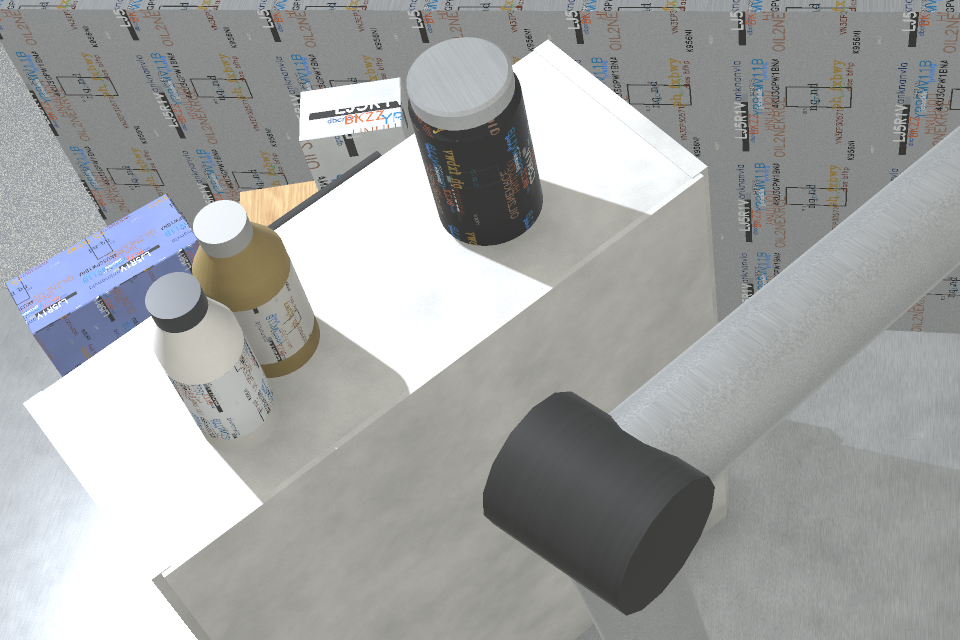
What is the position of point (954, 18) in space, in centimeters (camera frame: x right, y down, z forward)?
(44.7, -28.4, 148.2)

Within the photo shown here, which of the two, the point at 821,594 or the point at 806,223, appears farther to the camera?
the point at 806,223

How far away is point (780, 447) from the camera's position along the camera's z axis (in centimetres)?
136.1

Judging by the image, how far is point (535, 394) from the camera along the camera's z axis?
3.283ft

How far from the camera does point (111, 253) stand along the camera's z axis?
4.315 feet

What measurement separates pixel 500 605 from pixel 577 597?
4.00 inches

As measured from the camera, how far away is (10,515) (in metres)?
1.449

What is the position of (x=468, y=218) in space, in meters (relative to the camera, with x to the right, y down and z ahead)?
(-0.007, -0.060, 0.934)

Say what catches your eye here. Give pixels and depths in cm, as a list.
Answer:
- jar (475, 140): 87.5 cm

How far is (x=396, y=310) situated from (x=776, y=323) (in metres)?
0.352

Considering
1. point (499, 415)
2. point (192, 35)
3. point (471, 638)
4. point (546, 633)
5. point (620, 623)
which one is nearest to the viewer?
point (620, 623)

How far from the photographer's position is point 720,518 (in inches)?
52.30

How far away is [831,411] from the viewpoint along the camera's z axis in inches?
54.07

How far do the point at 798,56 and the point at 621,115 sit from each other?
613mm

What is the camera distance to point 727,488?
1.307 meters

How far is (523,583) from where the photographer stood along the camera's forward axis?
3.816ft

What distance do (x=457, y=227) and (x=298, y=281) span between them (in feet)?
0.349

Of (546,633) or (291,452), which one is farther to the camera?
(546,633)
